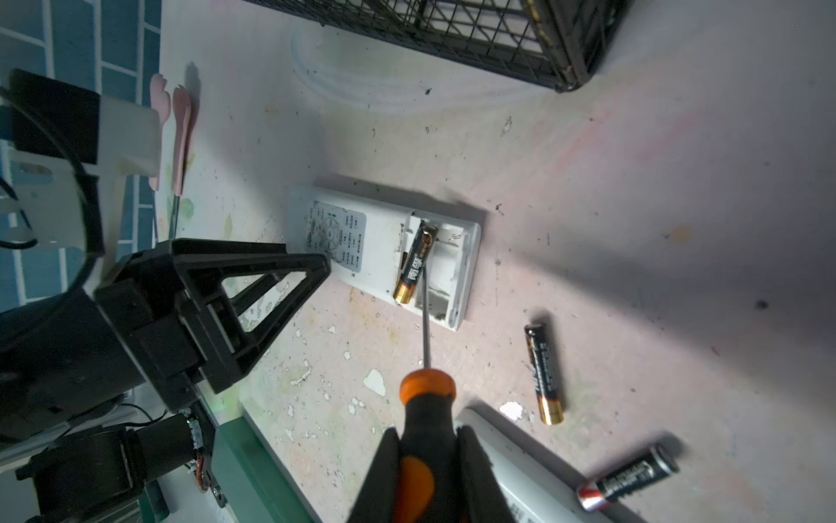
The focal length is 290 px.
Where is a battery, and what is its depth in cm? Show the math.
Position in the image: (651, 467)
Opposite edges: (580, 501), (670, 456)
Size in the image = sqrt((670 - 580)**2 + (501 - 456)**2) = 101 px
Actual size ~ 4.2 cm
Depth = focal length * actual size / size in the image = 290 * 4.2 / 101 = 12.1 cm
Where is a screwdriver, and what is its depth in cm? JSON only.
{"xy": [431, 478], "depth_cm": 6.5}
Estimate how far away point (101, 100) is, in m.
0.12
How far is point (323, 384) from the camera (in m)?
0.25
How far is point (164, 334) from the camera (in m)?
0.13
